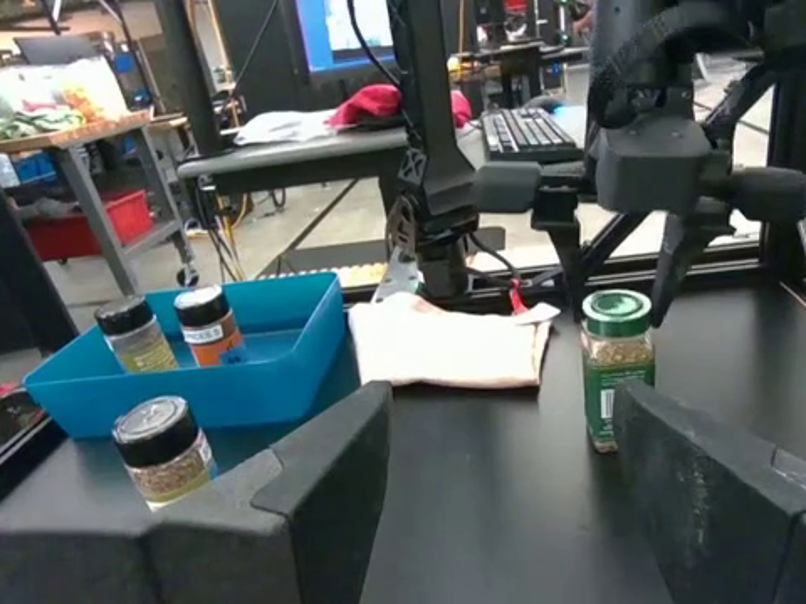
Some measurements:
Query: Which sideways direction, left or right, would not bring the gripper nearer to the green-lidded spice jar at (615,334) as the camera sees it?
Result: left
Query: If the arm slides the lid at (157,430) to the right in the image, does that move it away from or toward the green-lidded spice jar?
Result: toward
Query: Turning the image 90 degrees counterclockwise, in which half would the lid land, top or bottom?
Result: bottom
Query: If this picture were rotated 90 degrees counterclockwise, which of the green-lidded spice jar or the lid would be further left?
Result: the green-lidded spice jar
